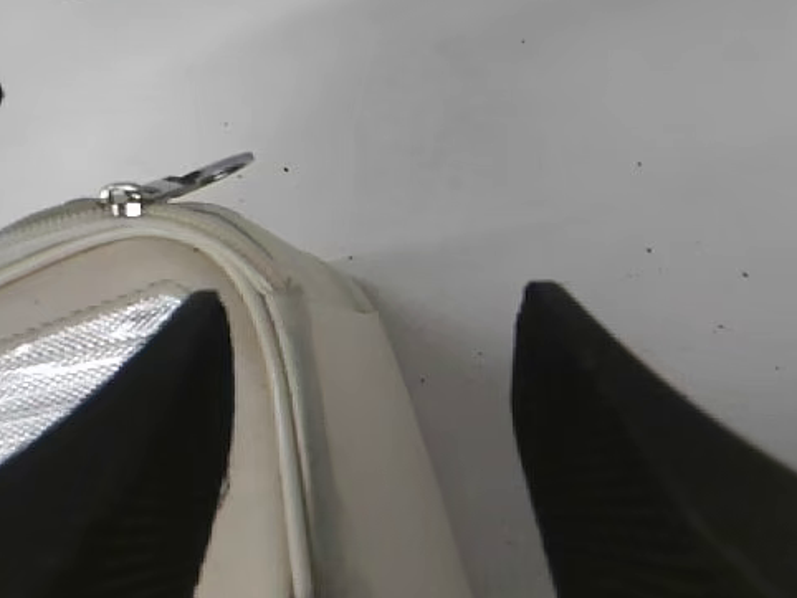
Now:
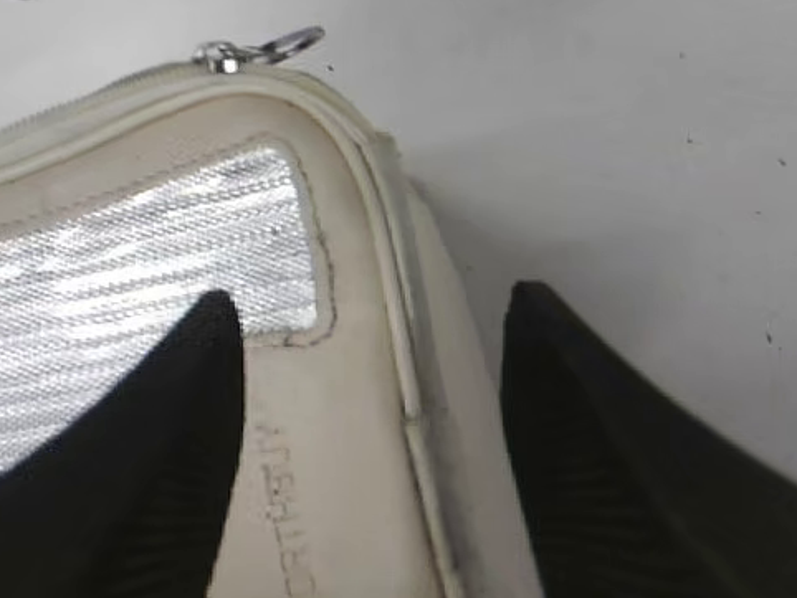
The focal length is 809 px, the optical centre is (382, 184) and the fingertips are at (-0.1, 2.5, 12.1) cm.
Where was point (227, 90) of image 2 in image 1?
[129, 233]
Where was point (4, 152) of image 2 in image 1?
out of view
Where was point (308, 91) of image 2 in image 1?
[213, 237]
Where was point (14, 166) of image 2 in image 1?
out of view
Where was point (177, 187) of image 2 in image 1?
[77, 334]
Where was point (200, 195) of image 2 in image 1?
[100, 343]
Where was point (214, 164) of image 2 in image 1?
[114, 311]
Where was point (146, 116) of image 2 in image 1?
[44, 260]
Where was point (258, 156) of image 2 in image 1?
[159, 303]
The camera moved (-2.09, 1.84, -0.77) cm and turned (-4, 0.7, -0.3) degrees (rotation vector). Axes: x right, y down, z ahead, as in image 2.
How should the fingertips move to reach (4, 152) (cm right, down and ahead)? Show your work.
Same point in image 1: out of view, so can't triangulate
Estimated depth ≈ 17.0 cm
Right of the camera = (x - centre x) × depth / focal length = (4 - 382) × 17.0 / 809 = -7.9 cm
Down from the camera = (y - centre y) × depth / focal length = (152 - 184) × 17.0 / 809 = -0.7 cm
From the fingertips = (right, down, depth) - fingertips = (-7.9, -0.7, 17.0) - (-0.1, 2.5, 12.1) = (-7.8, -3.2, 4.9) cm
Is that point where the fingertips would close? no
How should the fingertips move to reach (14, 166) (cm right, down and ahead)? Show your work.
Same point in image 1: out of view, so can't triangulate
Estimated depth ≈ 16.9 cm
Right of the camera = (x - centre x) × depth / focal length = (14 - 382) × 16.9 / 809 = -7.7 cm
Down from the camera = (y - centre y) × depth / focal length = (166 - 184) × 16.9 / 809 = -0.4 cm
From the fingertips = (right, down, depth) - fingertips = (-7.7, -0.4, 16.9) - (-0.1, 2.5, 12.1) = (-7.6, -2.9, 4.8) cm
Is that point where the fingertips would close? no
